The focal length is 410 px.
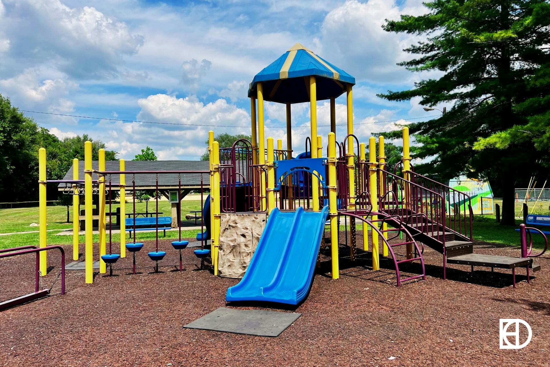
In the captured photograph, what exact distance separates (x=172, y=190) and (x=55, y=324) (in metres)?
16.6

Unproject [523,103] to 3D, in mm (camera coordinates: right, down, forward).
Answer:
(7787, -2500, 12875)

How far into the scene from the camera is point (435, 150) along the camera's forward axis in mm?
17359

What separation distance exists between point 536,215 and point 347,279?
726 cm

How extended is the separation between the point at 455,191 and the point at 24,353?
25.3 ft

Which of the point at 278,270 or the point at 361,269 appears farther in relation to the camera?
the point at 361,269

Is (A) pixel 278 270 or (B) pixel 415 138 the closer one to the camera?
(A) pixel 278 270

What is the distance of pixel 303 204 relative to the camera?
27.9 feet

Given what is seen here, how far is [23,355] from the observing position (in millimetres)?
4379

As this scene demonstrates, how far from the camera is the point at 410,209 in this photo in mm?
8773

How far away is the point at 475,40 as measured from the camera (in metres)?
14.1

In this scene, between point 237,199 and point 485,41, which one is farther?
point 485,41

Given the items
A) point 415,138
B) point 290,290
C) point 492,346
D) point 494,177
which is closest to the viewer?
point 492,346

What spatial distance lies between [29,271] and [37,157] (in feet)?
165

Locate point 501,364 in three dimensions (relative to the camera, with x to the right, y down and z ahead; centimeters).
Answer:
(211, 168, 382)

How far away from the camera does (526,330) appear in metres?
4.74

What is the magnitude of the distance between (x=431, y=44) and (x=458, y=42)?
380 centimetres

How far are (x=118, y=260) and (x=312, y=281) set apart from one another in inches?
241

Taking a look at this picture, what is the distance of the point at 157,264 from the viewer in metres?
9.32

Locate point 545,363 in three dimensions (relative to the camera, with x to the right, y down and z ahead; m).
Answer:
(2.52, 1.68, 3.83)

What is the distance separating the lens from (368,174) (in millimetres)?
8695

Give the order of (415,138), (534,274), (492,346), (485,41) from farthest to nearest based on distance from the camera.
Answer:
(415,138) → (485,41) → (534,274) → (492,346)

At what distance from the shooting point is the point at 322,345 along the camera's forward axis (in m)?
4.41
